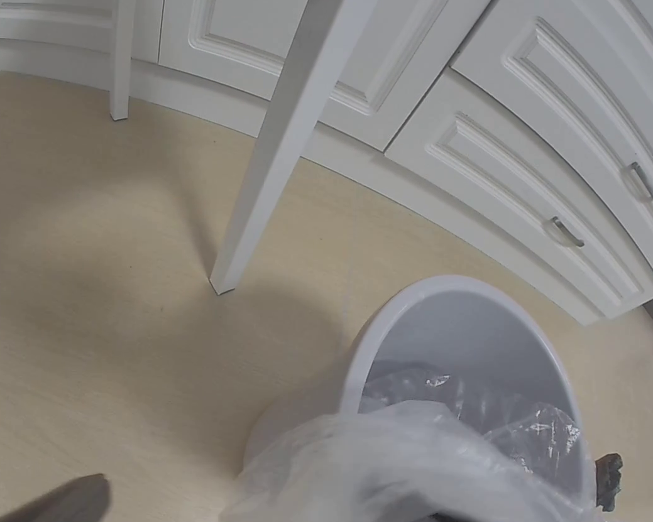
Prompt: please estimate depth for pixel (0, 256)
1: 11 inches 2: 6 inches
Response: 1

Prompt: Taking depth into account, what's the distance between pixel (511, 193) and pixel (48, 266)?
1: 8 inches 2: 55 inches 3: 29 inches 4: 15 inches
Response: 3

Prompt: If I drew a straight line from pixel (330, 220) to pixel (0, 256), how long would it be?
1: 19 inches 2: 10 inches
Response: 1

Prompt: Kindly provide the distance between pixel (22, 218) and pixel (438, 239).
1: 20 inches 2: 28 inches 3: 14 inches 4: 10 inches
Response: 2

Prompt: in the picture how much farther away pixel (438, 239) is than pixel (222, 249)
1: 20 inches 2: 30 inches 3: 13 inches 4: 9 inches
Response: 3

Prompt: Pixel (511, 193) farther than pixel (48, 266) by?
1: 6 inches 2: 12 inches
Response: 2

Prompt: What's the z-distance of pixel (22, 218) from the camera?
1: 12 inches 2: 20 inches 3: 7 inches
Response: 1

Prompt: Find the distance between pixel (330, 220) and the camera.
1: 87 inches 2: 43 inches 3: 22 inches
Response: 3

